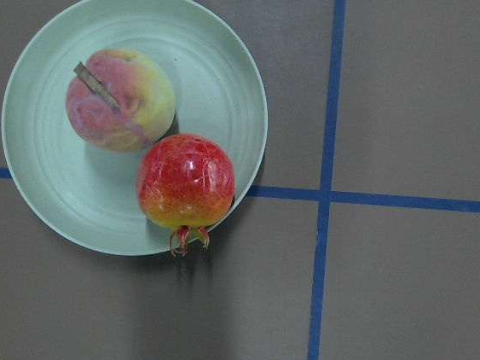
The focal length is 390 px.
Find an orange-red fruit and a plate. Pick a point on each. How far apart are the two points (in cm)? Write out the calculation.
Orange-red fruit: pixel (186, 174), depth ≈ 28.5 cm
Plate: pixel (76, 185), depth ≈ 35.8 cm
Offset across the image ≈ 11.0 cm
Depth offset = 35.8 − 28.5 = 7.3 cm
Total distance = √(offset across the image² + depth offset²) = √(11.0² + 7.3²) = 13.2 cm
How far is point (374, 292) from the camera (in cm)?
35.4
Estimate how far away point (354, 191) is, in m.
0.356
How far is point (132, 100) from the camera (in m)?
0.294
